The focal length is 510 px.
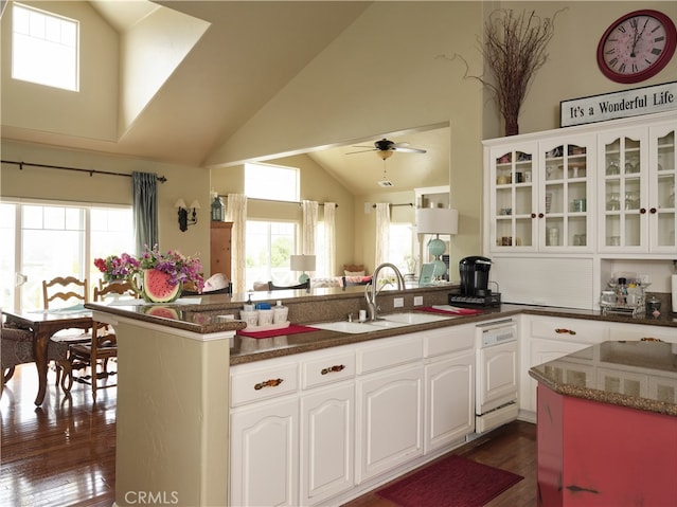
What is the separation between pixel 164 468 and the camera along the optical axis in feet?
6.92

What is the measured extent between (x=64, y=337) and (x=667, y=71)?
5407 millimetres

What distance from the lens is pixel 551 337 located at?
3621 mm

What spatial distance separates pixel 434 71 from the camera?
443 cm

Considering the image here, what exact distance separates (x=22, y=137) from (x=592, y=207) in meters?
5.93

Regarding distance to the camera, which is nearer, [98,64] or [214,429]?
[214,429]

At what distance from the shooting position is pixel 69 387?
438 cm

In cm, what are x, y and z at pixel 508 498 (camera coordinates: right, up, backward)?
(88, -127, -263)

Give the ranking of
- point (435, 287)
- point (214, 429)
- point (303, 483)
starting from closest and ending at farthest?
point (214, 429) < point (303, 483) < point (435, 287)

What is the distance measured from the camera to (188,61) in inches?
206

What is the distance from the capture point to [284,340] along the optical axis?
237 cm

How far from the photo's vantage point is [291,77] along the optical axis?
19.1ft

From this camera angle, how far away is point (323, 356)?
7.66 ft

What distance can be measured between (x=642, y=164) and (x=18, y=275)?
21.3 ft

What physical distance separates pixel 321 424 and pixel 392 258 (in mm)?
8927

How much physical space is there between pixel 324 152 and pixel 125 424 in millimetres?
8608

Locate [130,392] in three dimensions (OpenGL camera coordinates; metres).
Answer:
(-0.96, -0.64, -2.34)

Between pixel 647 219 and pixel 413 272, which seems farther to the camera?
pixel 413 272

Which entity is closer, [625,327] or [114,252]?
[625,327]

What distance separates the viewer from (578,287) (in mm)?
3785

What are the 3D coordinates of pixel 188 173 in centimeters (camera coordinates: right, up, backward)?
(-218, 117, -731)

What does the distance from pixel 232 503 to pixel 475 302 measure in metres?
2.48

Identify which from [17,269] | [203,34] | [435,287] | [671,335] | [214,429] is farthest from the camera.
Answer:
[17,269]
